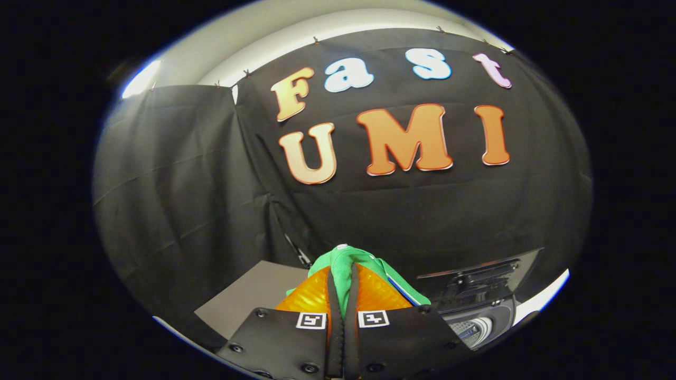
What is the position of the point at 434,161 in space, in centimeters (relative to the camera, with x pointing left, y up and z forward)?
(-39.0, 17.3, 64.3)

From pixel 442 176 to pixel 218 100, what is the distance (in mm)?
1339

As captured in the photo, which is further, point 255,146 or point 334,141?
point 255,146

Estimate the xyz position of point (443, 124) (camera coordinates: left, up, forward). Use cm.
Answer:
(-43.4, 35.3, 58.2)

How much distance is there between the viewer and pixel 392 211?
788mm

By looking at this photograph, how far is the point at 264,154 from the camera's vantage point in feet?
3.19

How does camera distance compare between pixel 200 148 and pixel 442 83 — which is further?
pixel 200 148

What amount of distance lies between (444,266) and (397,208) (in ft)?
1.62

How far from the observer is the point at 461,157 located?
592mm

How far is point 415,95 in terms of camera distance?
0.59 metres

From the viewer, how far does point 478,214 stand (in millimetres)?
624

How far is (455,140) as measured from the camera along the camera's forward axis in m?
0.58

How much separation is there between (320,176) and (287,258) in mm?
679

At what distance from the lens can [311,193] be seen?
0.95 meters

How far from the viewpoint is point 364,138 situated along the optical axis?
0.73m

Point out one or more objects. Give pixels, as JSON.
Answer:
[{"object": "washer", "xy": [477, 311]}, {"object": "green cloth", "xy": [341, 278]}, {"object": "black wall", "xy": [184, 184]}]

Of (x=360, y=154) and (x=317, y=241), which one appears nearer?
(x=360, y=154)

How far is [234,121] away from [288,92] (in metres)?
0.39
